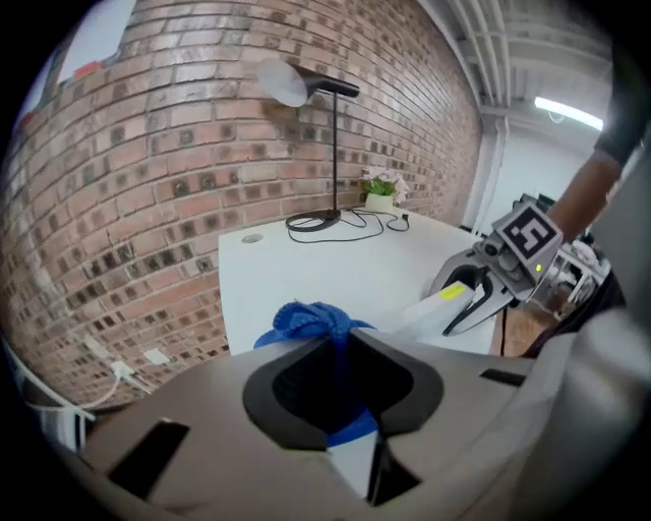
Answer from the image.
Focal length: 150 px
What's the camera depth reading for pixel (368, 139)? 56.5 centimetres
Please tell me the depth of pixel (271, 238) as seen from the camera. 38.4 centimetres
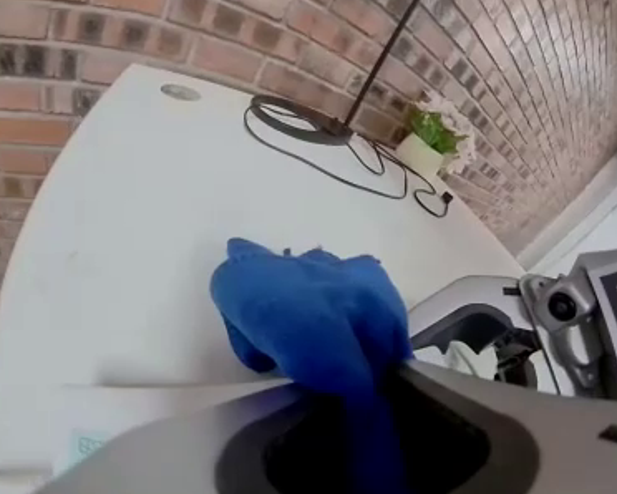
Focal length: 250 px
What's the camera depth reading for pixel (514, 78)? 51.9 centimetres
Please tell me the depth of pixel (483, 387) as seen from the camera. 6.0 centimetres
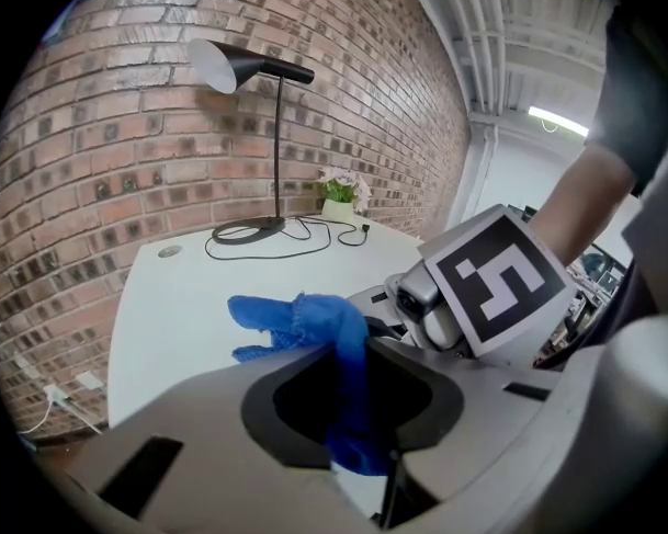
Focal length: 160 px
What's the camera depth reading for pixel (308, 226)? 52.0 centimetres
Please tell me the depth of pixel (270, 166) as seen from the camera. 44.2 centimetres
